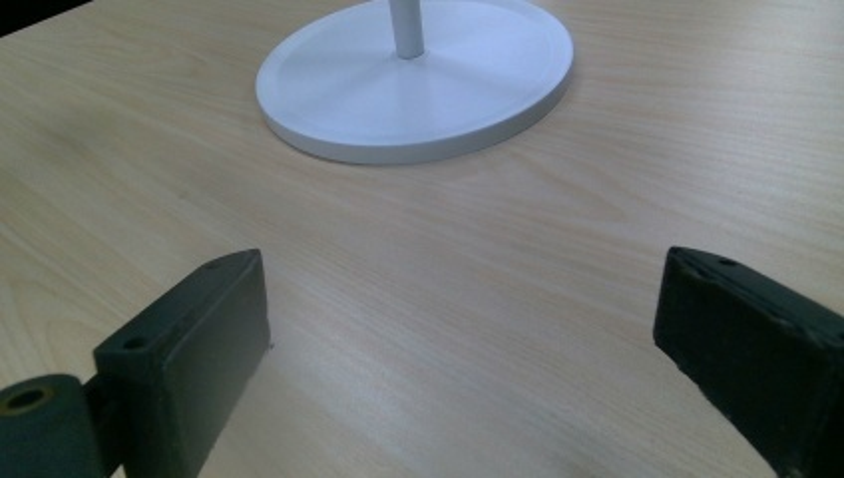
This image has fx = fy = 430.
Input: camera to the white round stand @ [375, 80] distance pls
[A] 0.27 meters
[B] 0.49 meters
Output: [A]
